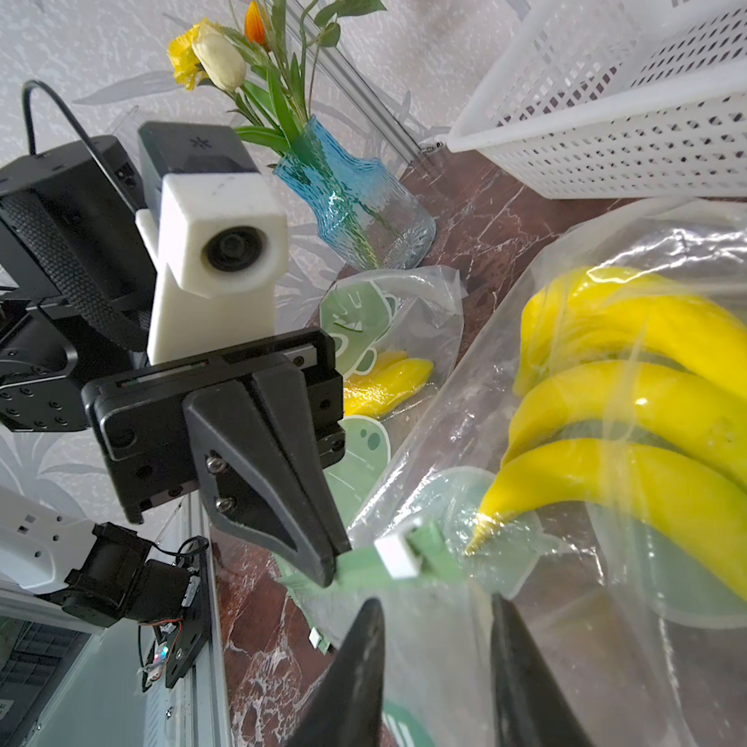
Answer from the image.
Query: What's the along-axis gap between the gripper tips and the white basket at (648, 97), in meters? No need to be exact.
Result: 0.16 m.
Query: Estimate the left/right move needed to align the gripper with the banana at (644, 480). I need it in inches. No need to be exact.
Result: 3 in right.
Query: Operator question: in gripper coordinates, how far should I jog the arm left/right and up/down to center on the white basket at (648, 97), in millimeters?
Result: 97 mm right, 109 mm up.
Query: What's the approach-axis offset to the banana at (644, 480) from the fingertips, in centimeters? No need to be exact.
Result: 8 cm.
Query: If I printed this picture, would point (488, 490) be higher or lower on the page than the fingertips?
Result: Higher.
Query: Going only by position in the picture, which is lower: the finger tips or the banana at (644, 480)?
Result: The finger tips.
